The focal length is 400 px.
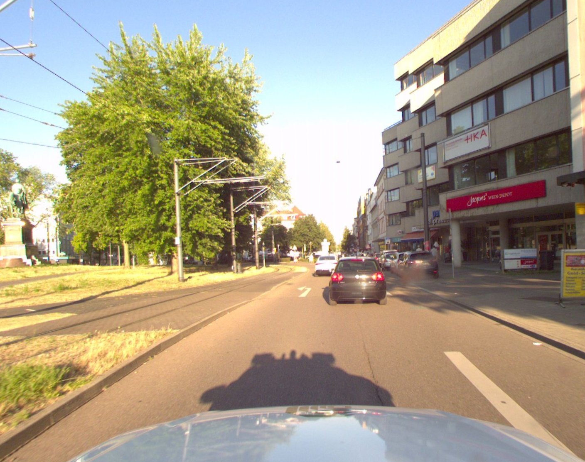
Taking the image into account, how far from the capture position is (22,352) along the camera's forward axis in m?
6.95

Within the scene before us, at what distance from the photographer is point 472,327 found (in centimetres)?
777

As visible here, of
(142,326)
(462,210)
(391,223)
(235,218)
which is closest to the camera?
(142,326)

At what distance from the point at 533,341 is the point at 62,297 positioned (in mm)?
17458

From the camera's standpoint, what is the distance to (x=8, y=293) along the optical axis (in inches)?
716

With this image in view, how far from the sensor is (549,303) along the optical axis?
10.1m

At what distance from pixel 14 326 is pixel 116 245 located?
31.5 metres

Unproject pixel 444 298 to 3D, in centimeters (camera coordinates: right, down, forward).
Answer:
(506, 223, 1302)

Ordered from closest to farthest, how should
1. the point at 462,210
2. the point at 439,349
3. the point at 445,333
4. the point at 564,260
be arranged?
the point at 439,349 < the point at 445,333 < the point at 564,260 < the point at 462,210

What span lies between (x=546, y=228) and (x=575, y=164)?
20843 mm

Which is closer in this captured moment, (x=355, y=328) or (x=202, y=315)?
(x=355, y=328)

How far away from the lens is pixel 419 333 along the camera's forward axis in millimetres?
7431

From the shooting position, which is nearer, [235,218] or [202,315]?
[202,315]

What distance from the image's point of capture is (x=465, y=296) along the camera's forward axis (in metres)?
13.2

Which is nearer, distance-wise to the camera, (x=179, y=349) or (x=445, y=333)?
(x=179, y=349)

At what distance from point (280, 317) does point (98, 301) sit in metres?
9.44

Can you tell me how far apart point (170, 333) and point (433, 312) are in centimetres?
639

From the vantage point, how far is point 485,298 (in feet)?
38.7

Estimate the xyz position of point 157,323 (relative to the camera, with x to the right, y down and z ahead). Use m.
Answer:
(-3.12, 2.13, 9.42)

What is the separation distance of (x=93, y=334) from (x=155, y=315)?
2620mm

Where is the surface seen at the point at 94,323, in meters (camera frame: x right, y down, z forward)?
(-4.78, 2.24, 9.90)

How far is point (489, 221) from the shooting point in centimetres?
3299

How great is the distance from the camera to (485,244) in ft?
130
